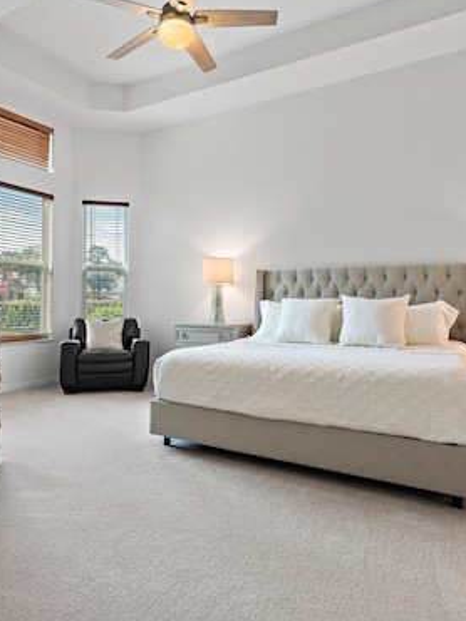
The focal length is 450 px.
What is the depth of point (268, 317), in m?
4.559
